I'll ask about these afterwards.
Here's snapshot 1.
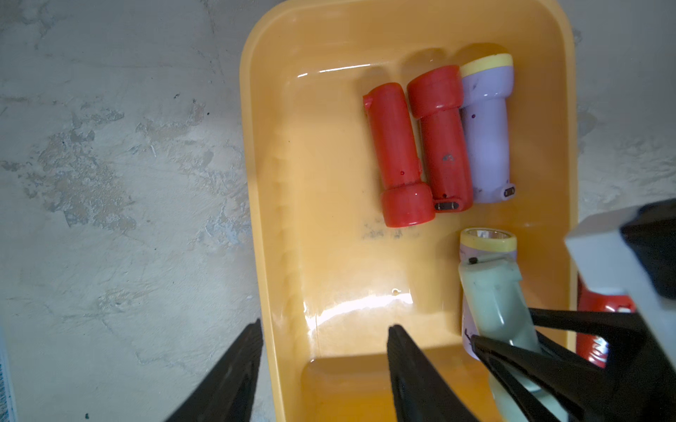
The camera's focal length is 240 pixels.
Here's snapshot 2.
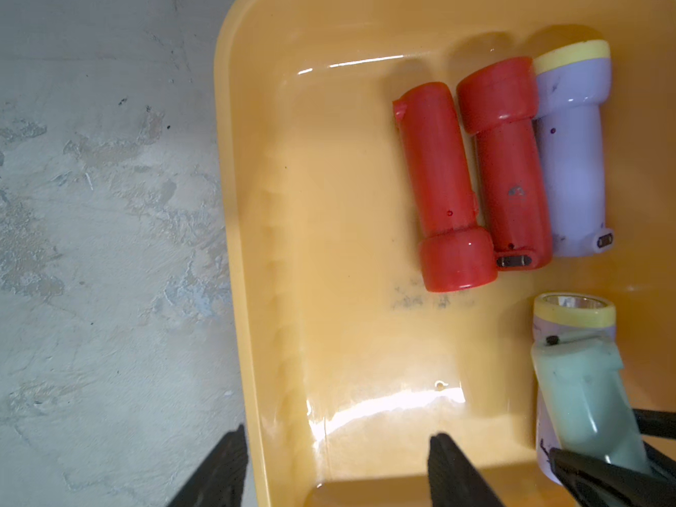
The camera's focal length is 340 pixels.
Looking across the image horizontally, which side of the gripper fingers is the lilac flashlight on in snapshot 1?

right

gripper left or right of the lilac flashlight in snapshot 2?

left

